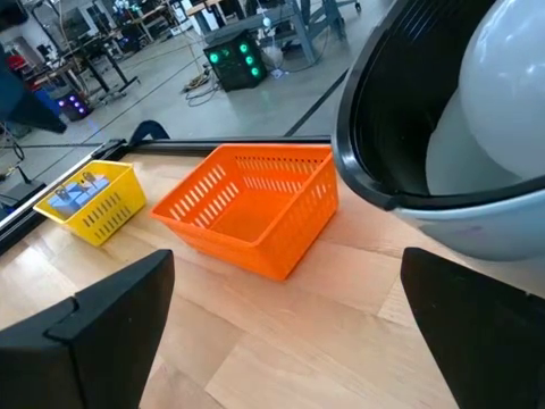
**Give the horizontal offset in the image from the fingertips to the orange tray @ (250, 209). In centimeters, please. Round it.**
2 centimeters left

**Please estimate how far the orange tray @ (250, 209) lies ahead of the gripper tips along its pointing axis. In centimeters, please. Round it.**
25 centimeters

